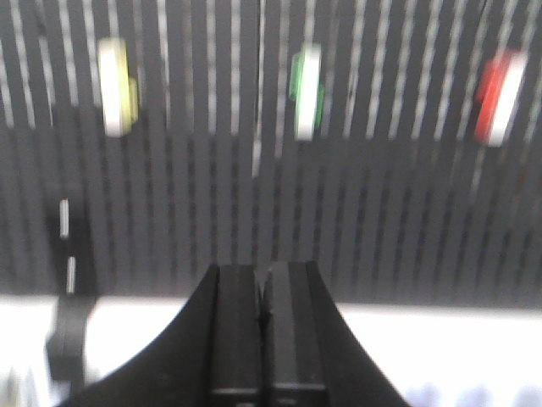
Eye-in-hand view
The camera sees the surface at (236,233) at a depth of thirty-two centimetres.
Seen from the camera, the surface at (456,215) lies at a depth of thirty-two centimetres.
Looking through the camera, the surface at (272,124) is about twenty-nine centimetres away.
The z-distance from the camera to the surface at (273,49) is twenty-eight centimetres.
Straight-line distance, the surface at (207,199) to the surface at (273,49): twelve centimetres.
